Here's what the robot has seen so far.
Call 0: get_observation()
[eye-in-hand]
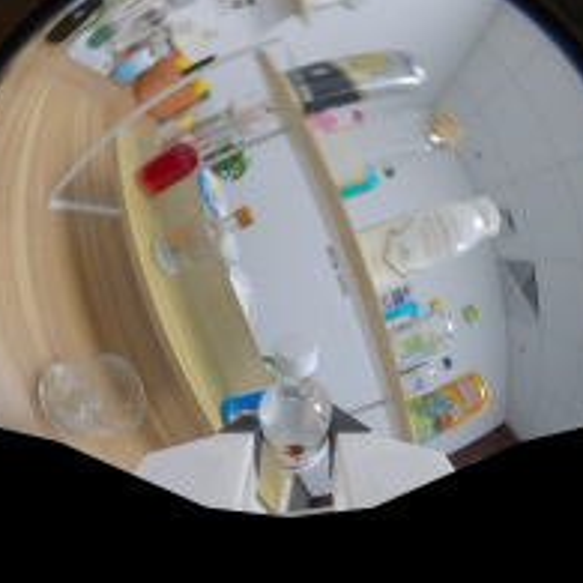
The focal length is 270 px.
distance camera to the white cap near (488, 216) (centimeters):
18
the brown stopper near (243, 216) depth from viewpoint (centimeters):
21
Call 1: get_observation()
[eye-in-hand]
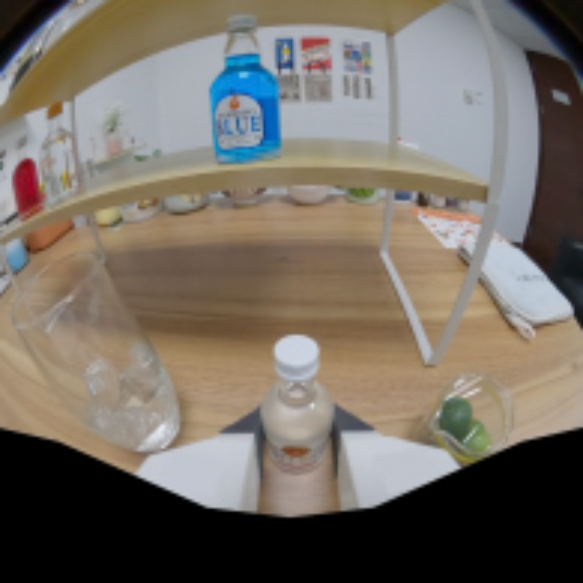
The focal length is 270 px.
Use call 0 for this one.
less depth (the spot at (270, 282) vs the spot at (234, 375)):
spot at (234, 375)
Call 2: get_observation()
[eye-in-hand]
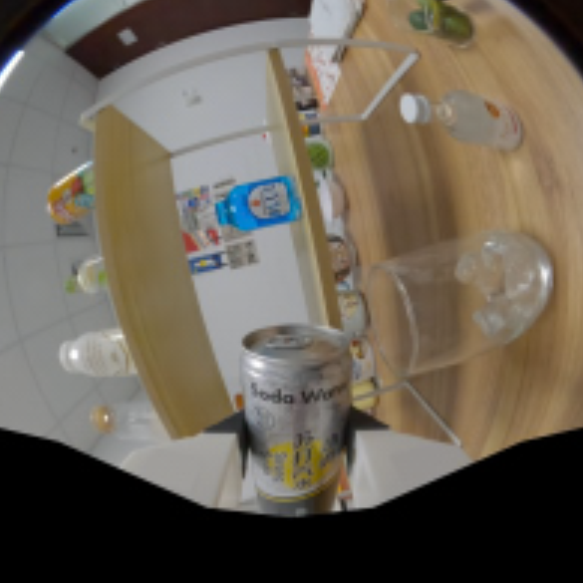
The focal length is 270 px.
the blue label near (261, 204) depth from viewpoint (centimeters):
19
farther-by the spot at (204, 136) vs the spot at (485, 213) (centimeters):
161
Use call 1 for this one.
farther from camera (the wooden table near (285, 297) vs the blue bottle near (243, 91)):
wooden table
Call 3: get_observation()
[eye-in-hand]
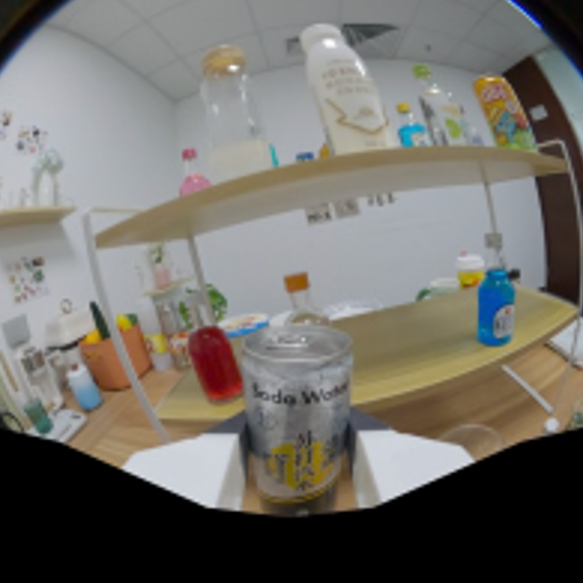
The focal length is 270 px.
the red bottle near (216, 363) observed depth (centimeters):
20
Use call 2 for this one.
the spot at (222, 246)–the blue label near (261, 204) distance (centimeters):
187
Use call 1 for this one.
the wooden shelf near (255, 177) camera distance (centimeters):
12
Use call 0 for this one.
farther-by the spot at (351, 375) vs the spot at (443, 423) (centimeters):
189
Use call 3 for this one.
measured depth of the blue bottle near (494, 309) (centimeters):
17
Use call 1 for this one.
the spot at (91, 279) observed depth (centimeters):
8
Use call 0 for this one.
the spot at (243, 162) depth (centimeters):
131
